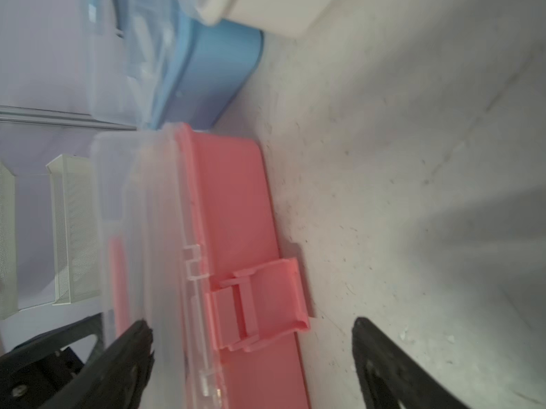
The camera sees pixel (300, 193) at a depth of 17.6 centimeters.
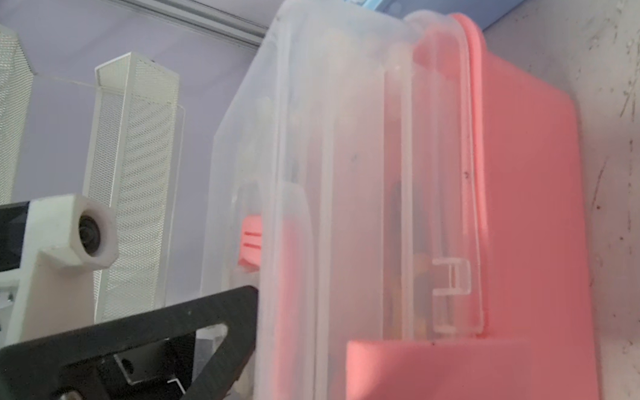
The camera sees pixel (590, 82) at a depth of 16.0 centimeters.
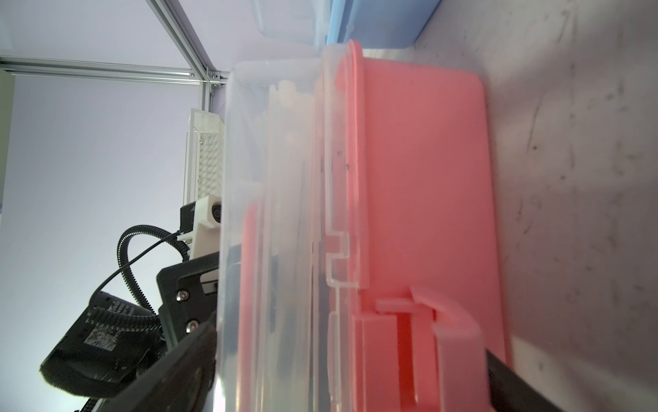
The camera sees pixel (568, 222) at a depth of 8.0 centimeters.
